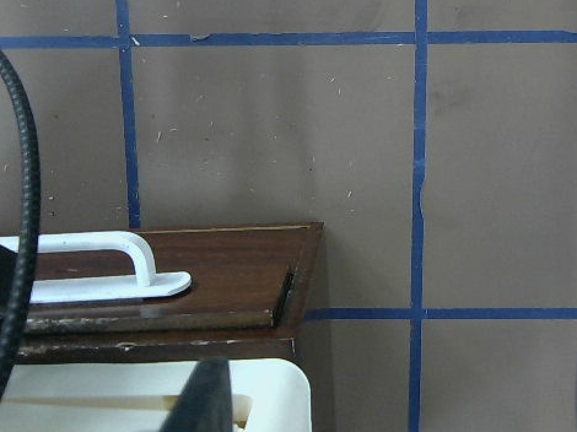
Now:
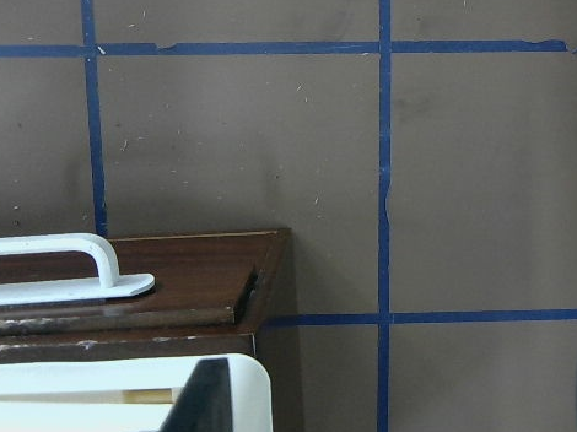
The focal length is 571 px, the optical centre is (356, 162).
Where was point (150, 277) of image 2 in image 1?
[187, 276]
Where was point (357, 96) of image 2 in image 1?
[392, 88]
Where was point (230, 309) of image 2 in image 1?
[269, 312]
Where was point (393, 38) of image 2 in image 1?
[430, 29]
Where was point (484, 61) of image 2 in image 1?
[523, 53]
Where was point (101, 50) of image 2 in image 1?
[135, 41]
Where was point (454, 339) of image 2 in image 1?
[488, 336]
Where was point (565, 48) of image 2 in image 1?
out of view
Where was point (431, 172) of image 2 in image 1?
[467, 166]
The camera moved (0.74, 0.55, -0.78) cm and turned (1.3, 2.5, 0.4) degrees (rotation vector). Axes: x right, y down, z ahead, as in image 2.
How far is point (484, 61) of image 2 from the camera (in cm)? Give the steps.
In image 1: (523, 53)
Lens distortion: small
With the camera's turn undone = (523, 53) rotated by (-1.3, -2.5, -0.4) degrees = (495, 67)
Disparity in x = 495 − 484 = 11 px
Pixels from centre = 495 − 356 = 139 px
Depth = (focal length × move right − pixels from centre × move ahead) / disparity = (571 × 0.74 − 139 × (-0.78)) / 11 = (422.54 − (-108.42)) / 11 = 530.96 / 11 = 48.3 cm
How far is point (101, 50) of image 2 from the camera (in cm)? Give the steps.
In image 1: (135, 41)
Lens distortion: small
With the camera's turn undone = (135, 41) rotated by (-1.3, -2.5, -0.4) degrees = (106, 54)
Disparity in x = 106 − 101 = 5 px, too small to triangulate
Depth by eye ≈ 47.1 cm
